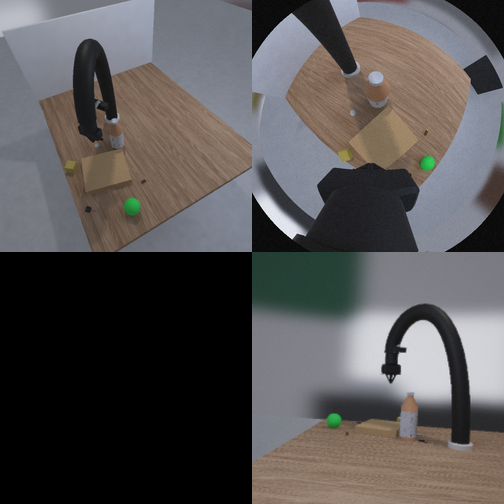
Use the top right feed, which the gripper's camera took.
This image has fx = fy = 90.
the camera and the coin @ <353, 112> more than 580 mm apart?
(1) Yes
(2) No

2

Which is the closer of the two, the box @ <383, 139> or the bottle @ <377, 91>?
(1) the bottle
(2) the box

1

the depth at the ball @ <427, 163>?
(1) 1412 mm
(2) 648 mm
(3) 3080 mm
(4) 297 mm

4

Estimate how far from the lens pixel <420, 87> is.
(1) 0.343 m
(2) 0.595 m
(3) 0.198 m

1

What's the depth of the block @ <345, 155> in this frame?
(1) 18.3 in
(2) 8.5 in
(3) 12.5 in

3

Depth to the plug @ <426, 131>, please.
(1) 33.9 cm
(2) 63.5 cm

1

